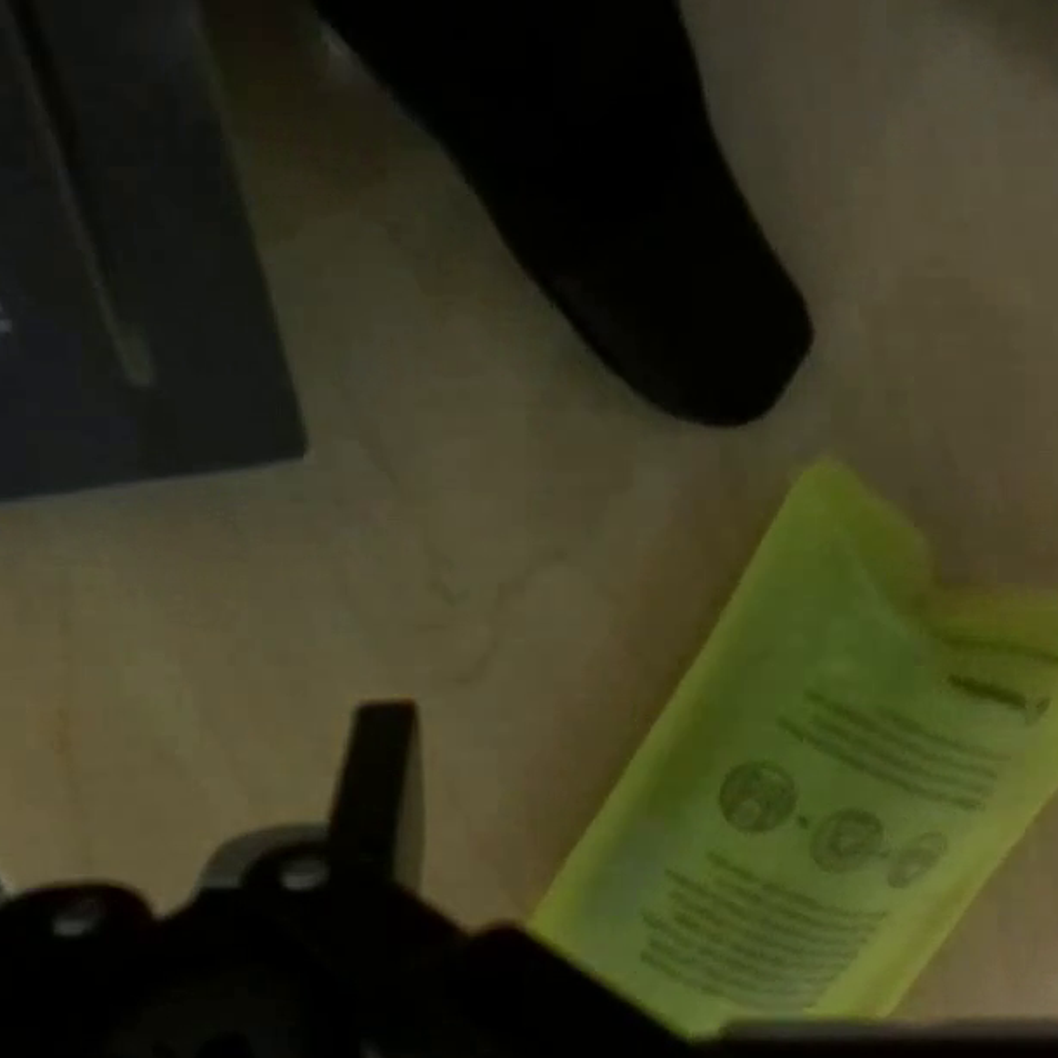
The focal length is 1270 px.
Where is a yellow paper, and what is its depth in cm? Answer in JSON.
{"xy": [892, 705], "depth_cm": 18.1}
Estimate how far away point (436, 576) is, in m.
0.176
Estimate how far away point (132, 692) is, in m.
0.179
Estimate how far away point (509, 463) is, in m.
0.171
